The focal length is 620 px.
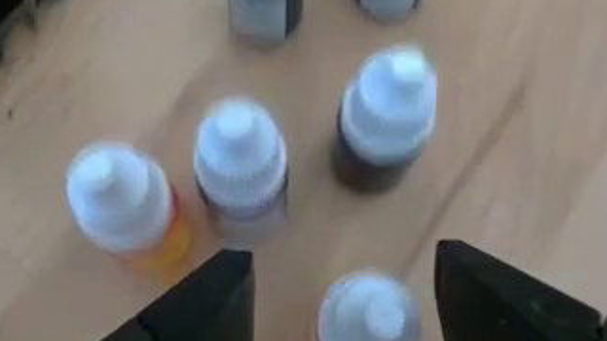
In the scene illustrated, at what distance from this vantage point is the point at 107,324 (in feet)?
0.44

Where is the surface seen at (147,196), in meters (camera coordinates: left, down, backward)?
(0.027, 0.004, -0.105)

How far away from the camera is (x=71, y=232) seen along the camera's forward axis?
0.459ft

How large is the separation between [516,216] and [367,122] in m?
0.05

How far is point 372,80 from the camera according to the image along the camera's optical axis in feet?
0.36

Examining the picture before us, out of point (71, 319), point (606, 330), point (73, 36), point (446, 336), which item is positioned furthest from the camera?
point (73, 36)

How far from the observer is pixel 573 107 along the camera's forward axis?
154 millimetres

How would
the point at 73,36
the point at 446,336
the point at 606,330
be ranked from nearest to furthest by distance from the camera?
the point at 606,330 → the point at 446,336 → the point at 73,36

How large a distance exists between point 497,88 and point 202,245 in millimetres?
83

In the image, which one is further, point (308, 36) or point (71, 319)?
point (308, 36)

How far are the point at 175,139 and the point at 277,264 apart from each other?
0.04 meters

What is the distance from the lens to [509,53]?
158 millimetres

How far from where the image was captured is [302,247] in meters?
0.14

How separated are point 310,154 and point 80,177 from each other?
0.201ft

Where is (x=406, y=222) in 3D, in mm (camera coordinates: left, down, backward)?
(-24, 12, -144)

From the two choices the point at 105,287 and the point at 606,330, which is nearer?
the point at 606,330

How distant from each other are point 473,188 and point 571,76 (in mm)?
41

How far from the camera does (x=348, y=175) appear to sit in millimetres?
140

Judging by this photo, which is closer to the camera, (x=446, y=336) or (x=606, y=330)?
(x=606, y=330)

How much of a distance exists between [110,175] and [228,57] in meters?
0.06

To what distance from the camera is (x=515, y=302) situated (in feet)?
0.26

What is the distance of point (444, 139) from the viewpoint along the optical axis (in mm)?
150

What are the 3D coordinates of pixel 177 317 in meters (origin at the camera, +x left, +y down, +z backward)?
(0.015, 0.018, -0.075)
